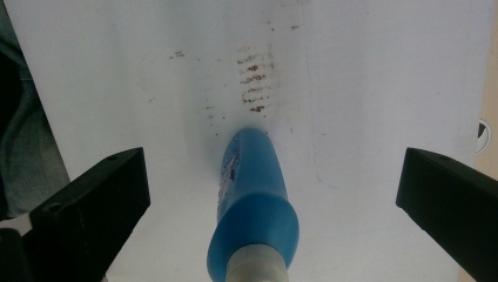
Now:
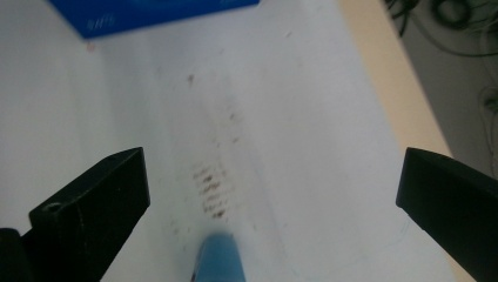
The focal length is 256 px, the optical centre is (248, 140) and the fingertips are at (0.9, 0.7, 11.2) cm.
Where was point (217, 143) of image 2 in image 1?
[272, 27]
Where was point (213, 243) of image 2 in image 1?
[248, 140]
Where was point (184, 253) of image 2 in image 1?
[216, 139]
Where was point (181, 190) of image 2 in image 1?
[222, 75]
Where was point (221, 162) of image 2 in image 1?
[271, 52]
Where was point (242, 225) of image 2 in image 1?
[279, 124]
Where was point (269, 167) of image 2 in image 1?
[324, 68]
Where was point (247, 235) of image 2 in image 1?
[282, 134]
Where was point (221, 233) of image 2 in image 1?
[256, 127]
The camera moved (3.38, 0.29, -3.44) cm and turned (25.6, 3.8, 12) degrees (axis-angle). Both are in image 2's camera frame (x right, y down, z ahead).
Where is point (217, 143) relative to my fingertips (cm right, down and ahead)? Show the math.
In image 1: (272, 27)
Lens distortion: small
Corrected for the turn = (272, 27) rotated by (-25.6, -3.8, -12) degrees = (243, 147)
Disparity in x = 243 − 217 = 26 px
Pixels from centre = 243 − 248 = -5 px
Depth = (focal length × move right − pixels from centre × move ahead) ÷ disparity = (256 × 3.38 − (-5) × (-3.44)) ÷ 26 = (865.28 − 17.2) ÷ 26 = 848.08 ÷ 26 = 32.6 cm
Right of the camera = (x − centre x) × depth ÷ focal length = (217 − 248) × 32.6 ÷ 256 = -3.9 cm
Down from the camera = (y − centre y) × depth ÷ focal length = (143 − 140) × 32.6 ÷ 256 = 0.4 cm
From the fingertips = (right, down, depth) − fingertips = (-3.9, 0.4, 32.6) − (0.9, 0.7, 11.2) = (-4.8, -0.3, 21.4) cm
Between the fingers? no
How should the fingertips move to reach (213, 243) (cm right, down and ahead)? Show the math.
In image 1: (248, 140)
Lens distortion: small
Corrected for the turn = (248, 140) rotated by (-25.6, -3.8, -12) degrees = (243, 264)
Disparity in x = 243 − 213 = 30 px
Pixels from centre = 243 − 248 = -5 px
Depth = (focal length × move right − pixels from centre × move ahead) ÷ disparity = (256 × 3.38 − (-5) × (-3.44)) ÷ 30 = (865.28 − 17.2) ÷ 30 = 848.08 ÷ 30 = 28.3 cm
Right of the camera = (x − centre x) × depth ÷ focal length = (213 − 248) × 28.3 ÷ 256 = -3.9 cm
Down from the camera = (y − centre y) × depth ÷ focal length = (243 − 140) × 28.3 ÷ 256 = 11.4 cm
From the fingertips = (right, down, depth) − fingertips = (-3.9, 11.4, 28.3) − (0.9, 0.7, 11.2) = (-4.8, 10.7, 17.1) cm
Between the fingers? no
